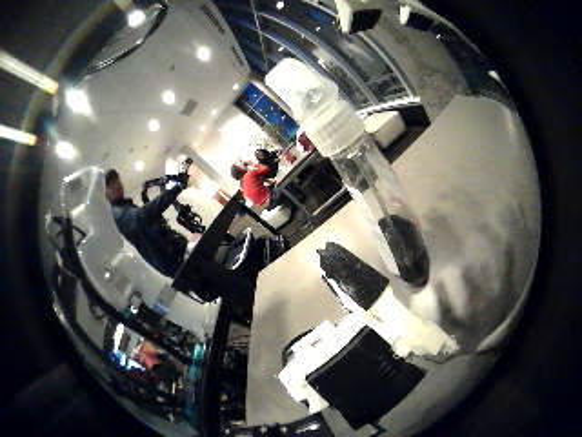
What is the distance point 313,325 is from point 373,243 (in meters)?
0.167

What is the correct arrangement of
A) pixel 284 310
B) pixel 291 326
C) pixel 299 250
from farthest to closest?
1. pixel 299 250
2. pixel 284 310
3. pixel 291 326

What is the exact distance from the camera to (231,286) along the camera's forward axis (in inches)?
22.47

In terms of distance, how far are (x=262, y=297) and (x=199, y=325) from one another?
22.1 centimetres

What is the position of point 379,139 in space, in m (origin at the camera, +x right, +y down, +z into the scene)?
(0.965, -0.829, 1.208)

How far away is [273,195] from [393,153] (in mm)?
1565

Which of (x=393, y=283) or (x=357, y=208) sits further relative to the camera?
(x=357, y=208)

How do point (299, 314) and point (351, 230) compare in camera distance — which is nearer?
point (299, 314)

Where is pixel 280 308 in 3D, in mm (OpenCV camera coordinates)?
(-19, 194, 254)

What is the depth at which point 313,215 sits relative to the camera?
1.358 metres

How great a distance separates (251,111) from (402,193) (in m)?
7.591

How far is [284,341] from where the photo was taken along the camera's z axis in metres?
0.190

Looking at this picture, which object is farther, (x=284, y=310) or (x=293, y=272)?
(x=293, y=272)

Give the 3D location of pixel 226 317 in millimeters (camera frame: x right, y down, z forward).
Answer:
(-188, 301, 323)

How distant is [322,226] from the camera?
33.9 centimetres

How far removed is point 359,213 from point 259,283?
1.075 ft

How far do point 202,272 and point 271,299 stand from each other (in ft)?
1.350

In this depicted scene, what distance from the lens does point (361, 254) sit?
21.3 centimetres

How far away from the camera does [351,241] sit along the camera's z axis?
0.804 feet

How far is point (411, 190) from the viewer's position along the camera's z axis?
0.198 metres

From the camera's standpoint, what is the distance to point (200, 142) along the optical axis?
492.5 centimetres

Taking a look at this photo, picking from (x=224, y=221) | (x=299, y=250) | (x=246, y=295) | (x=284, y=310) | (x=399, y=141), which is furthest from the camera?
(x=399, y=141)

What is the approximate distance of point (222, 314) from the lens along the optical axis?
32.0 centimetres
